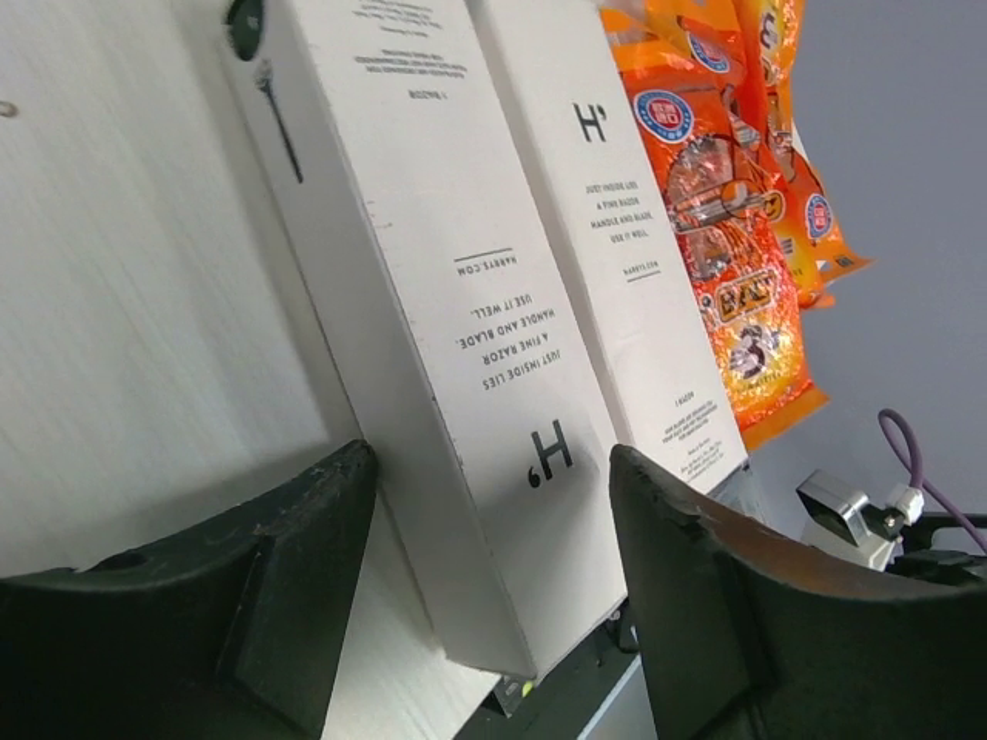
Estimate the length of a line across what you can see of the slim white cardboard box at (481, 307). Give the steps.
True size ≈ 6.0 cm
Endpoints: (336, 359), (560, 280)
Size in the image = √((560 - 336)² + (359 - 280)²) = 238 px
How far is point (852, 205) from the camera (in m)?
0.708
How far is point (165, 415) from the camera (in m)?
0.125
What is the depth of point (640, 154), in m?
0.191
